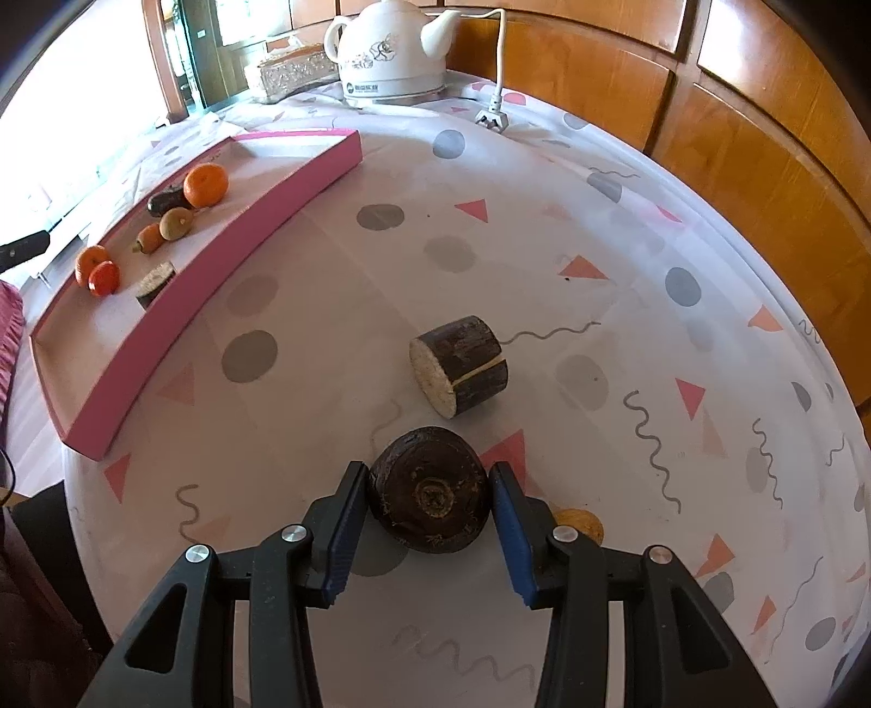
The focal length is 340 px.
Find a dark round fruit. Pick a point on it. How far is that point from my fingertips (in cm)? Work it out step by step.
Where the fingertips would meet: at (431, 472), depth ≈ 12.9 cm
Dark round fruit: at (428, 488), depth ≈ 10.5 cm
Ahead = object depth − fingertip depth = 10.5 − 12.9 = -2.4 cm
Right of the fingertips ≈ -0.1 cm
Down from the fingertips ≈ -0.1 cm
Total distance = √(ahead² + right² + down²) = √((-2.4)² + (-0.1)² + (-0.1)²) = 2.4 cm
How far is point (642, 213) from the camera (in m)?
0.19
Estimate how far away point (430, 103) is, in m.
0.33
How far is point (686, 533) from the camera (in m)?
0.12
